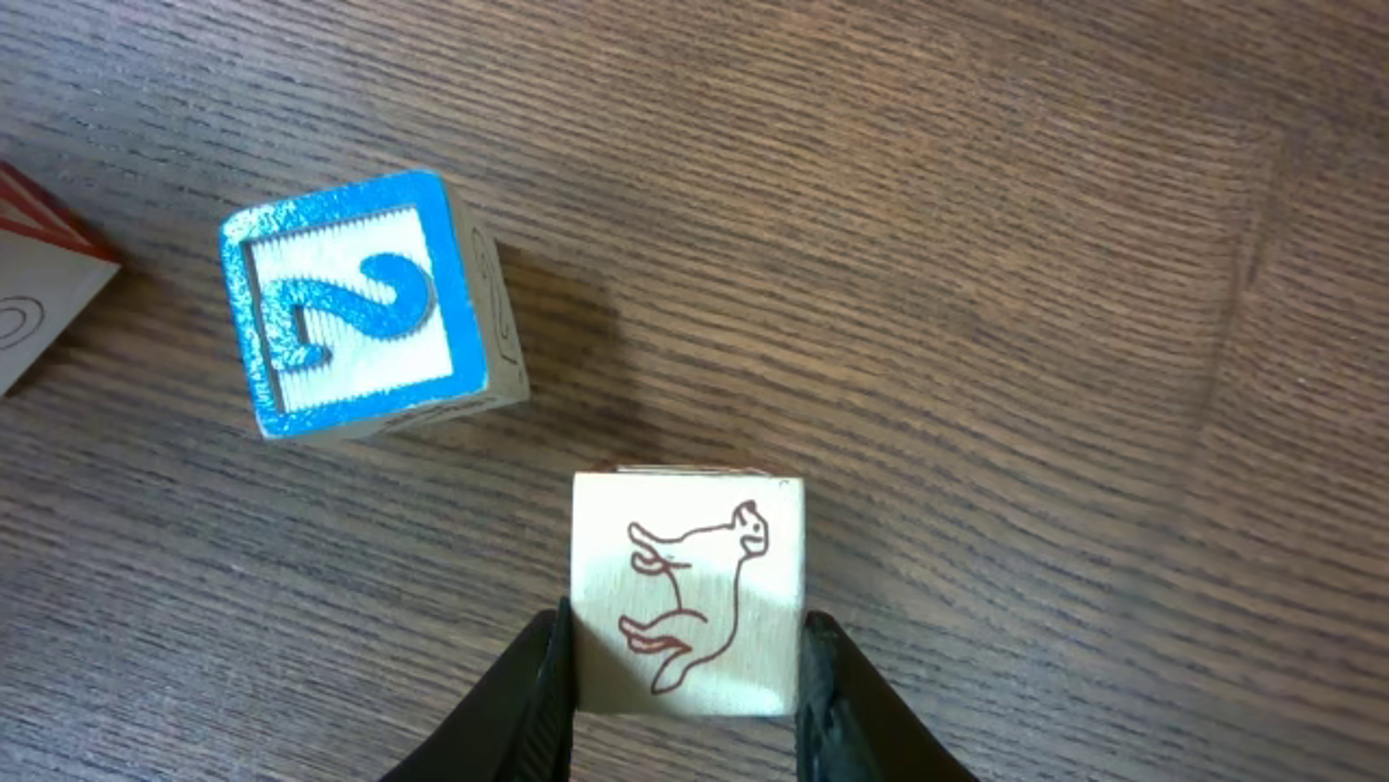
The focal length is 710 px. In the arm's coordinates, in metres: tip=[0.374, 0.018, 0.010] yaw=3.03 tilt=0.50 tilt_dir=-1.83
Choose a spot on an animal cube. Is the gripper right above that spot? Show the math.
Animal cube: at (684, 552)
Going straight down, the gripper lands at: (685, 648)
Offset right in the picture ≈ -0.001 m
Offset up in the picture ≈ 0.014 m
Picture right, in the arm's axes = (cos(yaw), sin(yaw)) = (cos(3.03), sin(3.03)) = (-0.994, 0.111)
Picture up, in the arm's axes = (-sin(yaw), cos(yaw)) = (-0.111, -0.994)
Move = offset right × picture right + offset up × picture up = -0.001 × (-0.994, 0.111) + 0.014 × (-0.111, -0.994) = (-0.001, -0.014) m
New position = tip + move = (0.374, 0.018) + (-0.001, -0.014) = (0.373, 0.004) m
Distance to move = √((-0.001)² + (-0.014)²) = 0.014 m
Lined up (within 0.02 m)? 0.014 < 0.02, so yes
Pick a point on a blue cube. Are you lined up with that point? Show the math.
Blue cube: at (357, 305)
Going straight down, the gripper lands at: (685, 648)
Offset right in the picture ≈ -0.042 m
Offset up in the picture ≈ 0.045 m
Picture right, in the arm's axes = (cos(yaw), sin(yaw)) = (cos(3.03), sin(3.03)) = (-0.994, 0.111)
Picture up, in the arm's axes = (-sin(yaw), cos(yaw)) = (-0.111, -0.994)
Move = offset right × picture right + offset up × picture up = -0.042 × (-0.994, 0.111) + 0.045 × (-0.111, -0.994) = (0.037, -0.049) m
New position = tip + move = (0.374, 0.018) + (0.037, -0.049) = (0.411, -0.031) m
Distance to move = √(0.037² + (-0.049)²) = 0.061 m
Lined up (within 0.02 m)? 0.061 ≥ 0.02, so no
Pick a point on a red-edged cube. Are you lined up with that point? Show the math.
Red-edged cube: at (33, 274)
Going straight down, the gripper lands at: (685, 648)
Offset right in the picture ≈ -0.094 m
Offset up in the picture ≈ 0.052 m
Picture right, in the arm's axes = (cos(yaw), sin(yaw)) = (cos(3.03), sin(3.03)) = (-0.994, 0.111)
Picture up, in the arm's axes = (-sin(yaw), cos(yaw)) = (-0.111, -0.994)
Move = offset right × picture right + offset up × picture up = -0.094 × (-0.994, 0.111) + 0.052 × (-0.111, -0.994) = (0.088, -0.062) m
New position = tip + move = (0.374, 0.018) + (0.088, -0.062) = (0.462, -0.044) m
Distance to move = √(0.088² + (-0.062)²) = 0.108 m
Lined up (within 0.02 m)? 0.108 ≥ 0.02, so no
